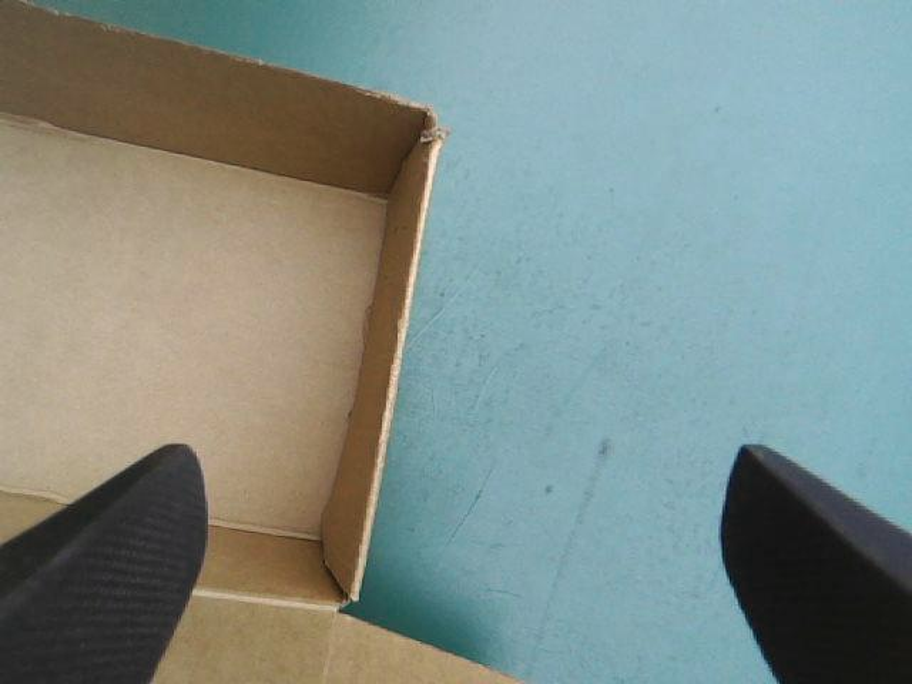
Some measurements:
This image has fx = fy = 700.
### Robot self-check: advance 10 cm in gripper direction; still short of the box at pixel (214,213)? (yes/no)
Yes.

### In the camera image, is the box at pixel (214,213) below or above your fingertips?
Above.

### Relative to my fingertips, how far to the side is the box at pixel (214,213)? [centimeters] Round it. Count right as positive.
-13

